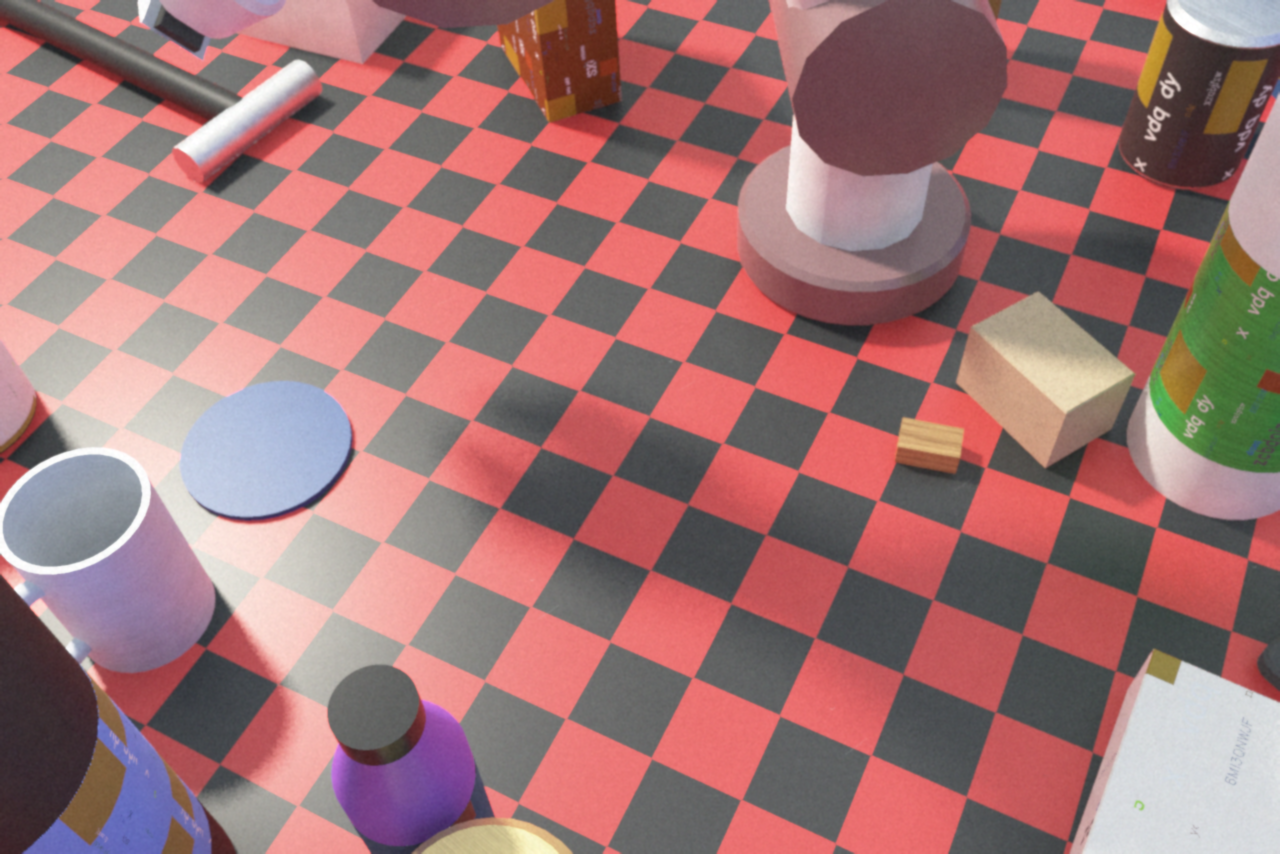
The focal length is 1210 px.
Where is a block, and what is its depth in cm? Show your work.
Location: (929, 445)
Edges: (898, 439), (960, 451)
Span in the image = sqrt((960 - 898)^2 + (451 - 439)^2) = 63 px
True span ≈ 3.2 cm
Distance from the camera = focal length * true span / span in the image = 1210 * 3.2 / 63 = 61.5 cm
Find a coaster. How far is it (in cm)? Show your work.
Location: (266, 450)
Edges: (188, 489), (344, 411)
Span in the image = sqrt((344 - 188)^2 + (489 - 411)^2) = 174 px
True span ≈ 9.0 cm
Distance from the camera = focal length * true span / span in the image = 1210 * 9.0 / 174 = 62.6 cm
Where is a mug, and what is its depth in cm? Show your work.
Location: (117, 588)
Edges: (40, 465), (162, 665)
Span in the image = sqrt((162 - 40)^2 + (665 - 465)^2) = 234 px
True span ≈ 10.9 cm
Distance from the camera = focal length * true span / span in the image = 1210 * 10.9 / 234 = 56.4 cm
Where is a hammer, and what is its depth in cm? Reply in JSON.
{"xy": [177, 86], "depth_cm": 82.1}
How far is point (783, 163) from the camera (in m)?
0.731
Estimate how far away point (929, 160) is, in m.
0.612
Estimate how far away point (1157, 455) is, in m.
0.606
